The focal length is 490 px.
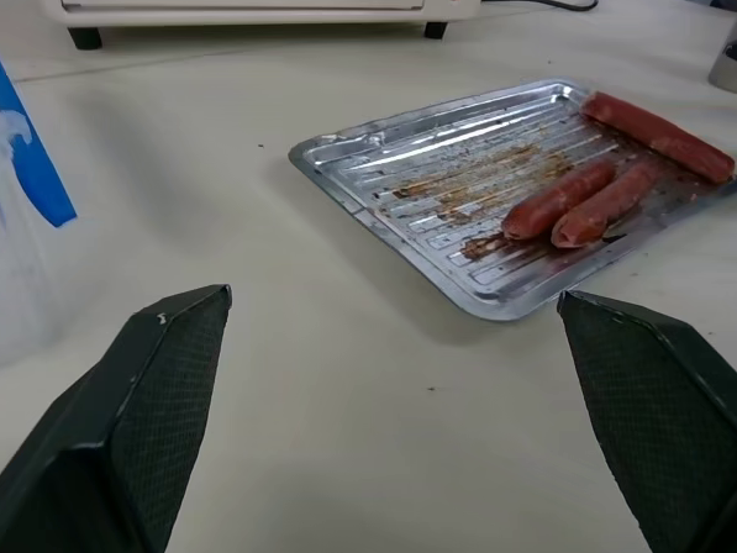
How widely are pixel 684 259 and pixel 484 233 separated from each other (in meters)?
0.089

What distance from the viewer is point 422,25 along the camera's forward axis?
0.439 m

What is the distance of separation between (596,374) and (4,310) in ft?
0.498

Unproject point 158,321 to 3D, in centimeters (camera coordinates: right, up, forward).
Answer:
(-3.2, -0.7, 7.2)

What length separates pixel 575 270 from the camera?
0.194m

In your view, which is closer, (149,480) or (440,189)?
(149,480)

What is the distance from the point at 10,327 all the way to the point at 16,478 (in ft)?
0.356

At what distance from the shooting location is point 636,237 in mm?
216

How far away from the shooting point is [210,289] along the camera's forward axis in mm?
96

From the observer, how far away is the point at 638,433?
0.248 feet

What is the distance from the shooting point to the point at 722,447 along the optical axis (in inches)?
2.35

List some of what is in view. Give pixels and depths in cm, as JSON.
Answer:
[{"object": "tray", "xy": [461, 173], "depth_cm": 24.5}]

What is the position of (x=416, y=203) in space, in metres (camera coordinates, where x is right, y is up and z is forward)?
(0.022, 0.034, 0.222)

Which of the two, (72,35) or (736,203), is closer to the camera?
(736,203)

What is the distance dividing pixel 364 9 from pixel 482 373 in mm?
304

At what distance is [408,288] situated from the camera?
185 millimetres

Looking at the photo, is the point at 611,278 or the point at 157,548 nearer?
the point at 157,548

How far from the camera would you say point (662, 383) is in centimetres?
7.0
